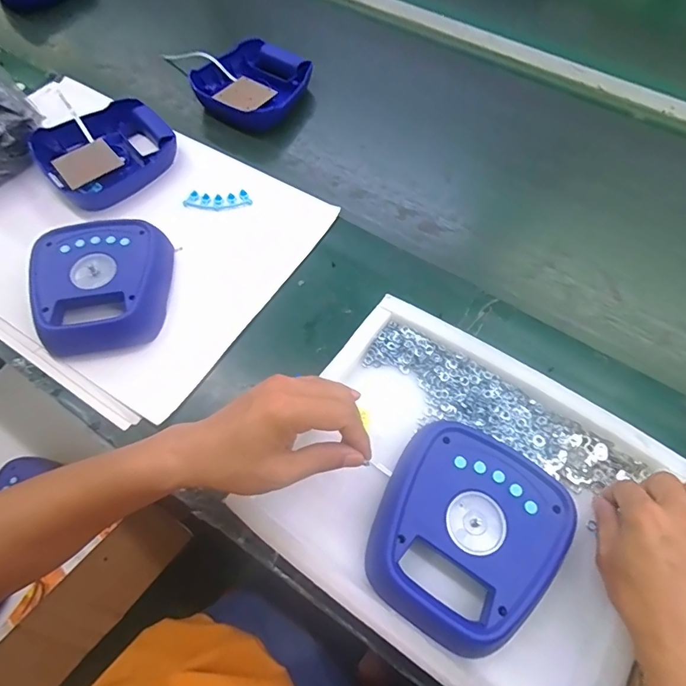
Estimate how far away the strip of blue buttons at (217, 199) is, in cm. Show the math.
Endpoints: (182, 202), (252, 200)
True span: about 9.8 cm
Span in pixels = sqrt((252 - 182)^2 + (202 - 200)^2) = 70 px
Focal length: about 440 px
Depth = focal length * true span / span in pixels = 440 * 9.8 / 70 = 61.6 cm
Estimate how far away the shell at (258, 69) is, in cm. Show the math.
Endpoints: (190, 70), (289, 112)
True span: about 18.1 cm
Span in pixels = sqrt((289 - 190)^2 + (112 - 70)^2) = 108 px
Depth = focal length * true span / span in pixels = 440 * 18.1 / 108 = 73.7 cm
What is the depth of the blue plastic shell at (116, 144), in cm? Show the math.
Endpoints: (46, 177), (173, 131)
True span: about 19.9 cm
Span in pixels = sqrt((173 - 46)^2 + (177 - 131)^2) = 135 px
Depth = focal length * true span / span in pixels = 440 * 19.9 / 135 = 64.9 cm
